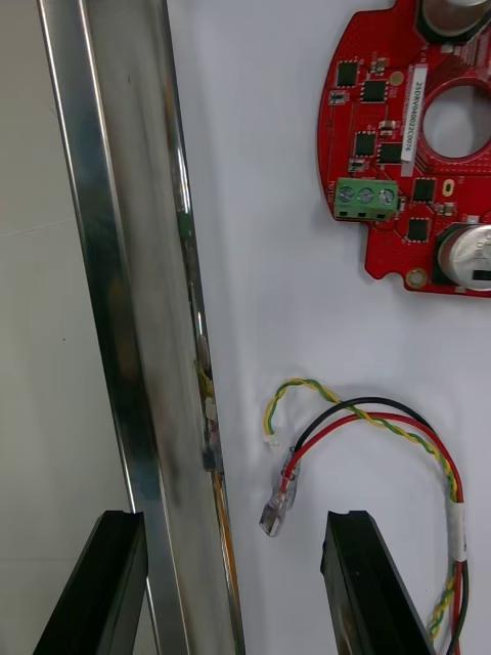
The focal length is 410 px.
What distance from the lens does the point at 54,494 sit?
155mm

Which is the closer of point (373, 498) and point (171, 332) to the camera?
point (171, 332)

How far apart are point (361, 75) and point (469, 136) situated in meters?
0.03

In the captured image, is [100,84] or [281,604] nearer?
[100,84]

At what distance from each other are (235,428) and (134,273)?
66 mm

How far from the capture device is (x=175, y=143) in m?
0.12

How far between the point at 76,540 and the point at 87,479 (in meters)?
0.03

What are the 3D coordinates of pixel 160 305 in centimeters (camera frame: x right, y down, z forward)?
(-2.1, -0.6, 11.2)

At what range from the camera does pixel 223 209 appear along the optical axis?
12.2 cm

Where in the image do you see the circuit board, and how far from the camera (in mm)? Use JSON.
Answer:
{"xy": [393, 155], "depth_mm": 110}

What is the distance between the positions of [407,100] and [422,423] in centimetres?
9.6

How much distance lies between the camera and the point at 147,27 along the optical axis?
105mm

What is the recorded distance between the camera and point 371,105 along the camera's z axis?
0.11m

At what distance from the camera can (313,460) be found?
13.9cm

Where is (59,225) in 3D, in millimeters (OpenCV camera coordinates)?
(-57, -33, 128)

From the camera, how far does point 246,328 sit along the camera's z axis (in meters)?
0.13

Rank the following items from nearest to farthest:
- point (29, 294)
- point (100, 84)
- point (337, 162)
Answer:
point (100, 84), point (337, 162), point (29, 294)

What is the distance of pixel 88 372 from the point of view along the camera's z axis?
0.458ft
